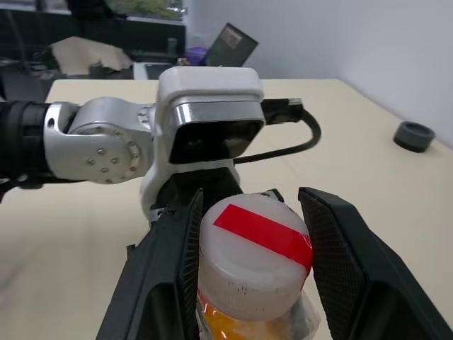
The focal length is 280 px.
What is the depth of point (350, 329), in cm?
6.7
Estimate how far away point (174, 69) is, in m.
0.12
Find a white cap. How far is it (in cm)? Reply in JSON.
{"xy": [257, 255], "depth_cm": 8.5}
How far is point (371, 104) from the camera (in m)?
0.71
